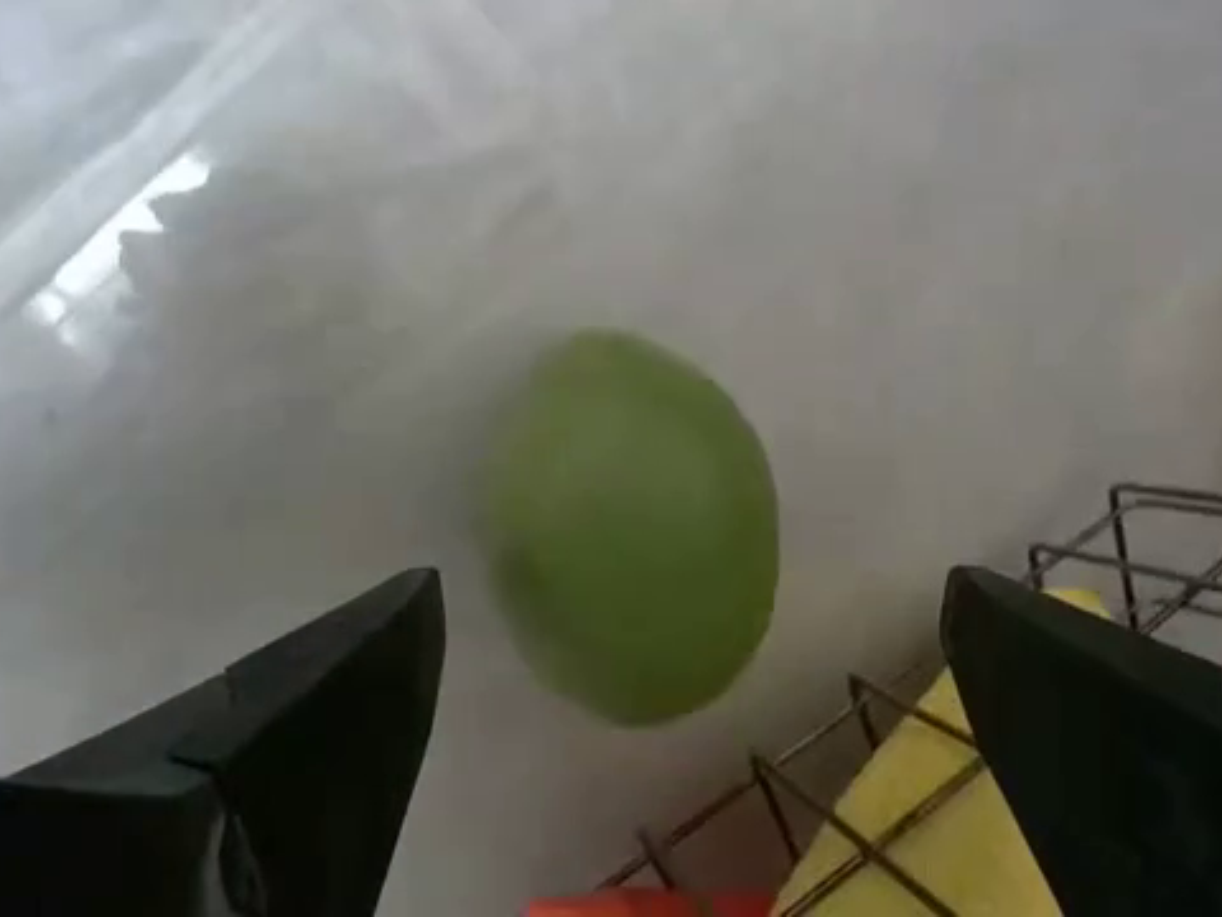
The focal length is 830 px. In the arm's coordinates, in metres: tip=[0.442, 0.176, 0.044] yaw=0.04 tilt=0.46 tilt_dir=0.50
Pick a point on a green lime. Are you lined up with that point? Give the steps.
Green lime: at (632, 523)
Where the gripper would land: (630, 571)
Offset right in the picture: about 0.000 m
Offset up in the picture: about 0.008 m
Picture right, in the arm's axes = (cos(yaw), sin(yaw)) = (cos(0.04), sin(0.04)) = (0.999, 0.040)
Picture up, in the arm's axes = (-sin(yaw), cos(yaw)) = (-0.040, 0.999)
Move = offset right * picture right + offset up * picture up = 0.000 * (0.999, 0.040) + 0.008 * (-0.040, 0.999) = (0.000, 0.008) m
Target = tip + move = (0.442, 0.176) + (0.000, 0.008) = (0.442, 0.184) m
Length of the move = sqrt(0.000^2 + 0.008^2) = 0.008 m
Lined up (within 0.02 m)? 0.008 < 0.02, so yes
